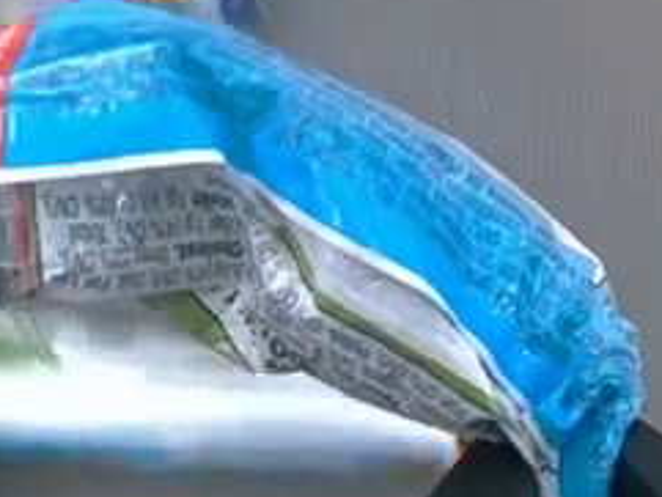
Point (x=34, y=468) appears at a camera distance of 8.9 in.
Measured point to point, point (x=402, y=366) and point (x=438, y=26) are 6.8 in apart.
Going straight from the blue-and-white bar at (x=259, y=240) to point (x=438, y=330) covers 0.7 in.
The z-distance from the camera to the blue-and-white bar at (x=259, y=240) is 3.4 in.
Point (x=446, y=391) has a depth from the camera of 3.4 in.
